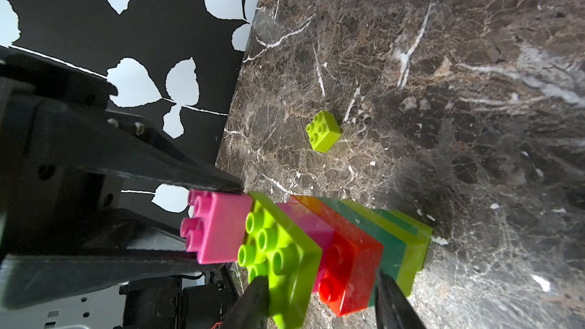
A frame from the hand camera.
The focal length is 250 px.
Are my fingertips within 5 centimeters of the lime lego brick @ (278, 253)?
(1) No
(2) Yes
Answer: (2) Yes
